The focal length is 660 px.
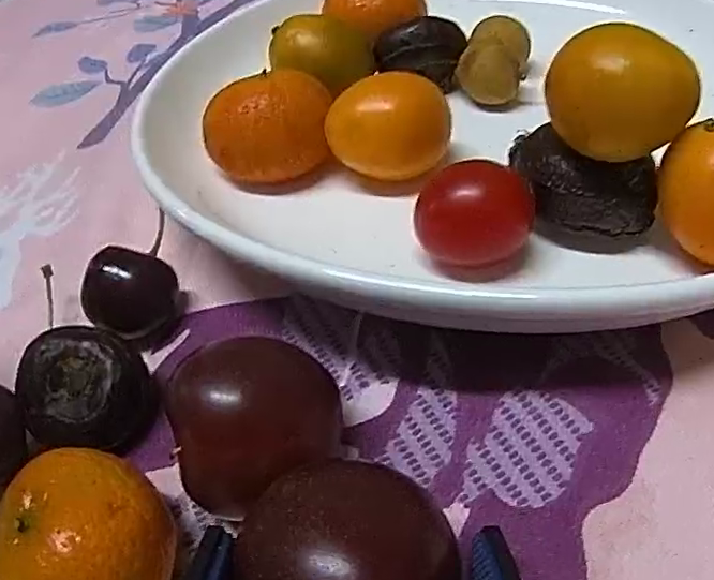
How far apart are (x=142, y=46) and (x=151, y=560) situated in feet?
1.10

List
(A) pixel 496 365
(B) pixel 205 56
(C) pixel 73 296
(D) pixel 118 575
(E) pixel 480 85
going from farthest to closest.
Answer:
1. (B) pixel 205 56
2. (E) pixel 480 85
3. (C) pixel 73 296
4. (A) pixel 496 365
5. (D) pixel 118 575

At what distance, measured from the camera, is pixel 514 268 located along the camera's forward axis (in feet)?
0.58

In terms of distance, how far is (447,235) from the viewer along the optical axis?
165 mm

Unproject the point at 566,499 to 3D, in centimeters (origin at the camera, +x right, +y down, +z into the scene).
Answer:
(4.6, 4.5, 13.4)

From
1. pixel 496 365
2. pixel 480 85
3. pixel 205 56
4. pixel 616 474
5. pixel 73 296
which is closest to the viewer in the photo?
pixel 616 474

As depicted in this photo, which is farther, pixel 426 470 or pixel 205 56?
pixel 205 56

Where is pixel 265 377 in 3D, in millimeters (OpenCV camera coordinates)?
(-18, 17, 129)

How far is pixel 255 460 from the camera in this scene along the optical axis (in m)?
0.12

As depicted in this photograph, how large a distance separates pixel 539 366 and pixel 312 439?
6.3cm

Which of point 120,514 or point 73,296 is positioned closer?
point 120,514

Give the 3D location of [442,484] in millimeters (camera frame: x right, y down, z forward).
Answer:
(19, 43, 143)

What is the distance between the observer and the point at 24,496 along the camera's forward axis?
11.6 centimetres

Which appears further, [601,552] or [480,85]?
[480,85]

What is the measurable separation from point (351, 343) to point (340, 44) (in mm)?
116

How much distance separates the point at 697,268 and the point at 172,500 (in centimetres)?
15.1

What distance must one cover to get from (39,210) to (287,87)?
0.406 ft

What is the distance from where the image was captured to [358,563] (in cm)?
9.4

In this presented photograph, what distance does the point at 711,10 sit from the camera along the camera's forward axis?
25.2cm

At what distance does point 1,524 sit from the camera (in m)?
0.12

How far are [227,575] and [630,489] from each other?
0.09 metres

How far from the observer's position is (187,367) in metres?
0.14

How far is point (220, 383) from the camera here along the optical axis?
0.426 feet
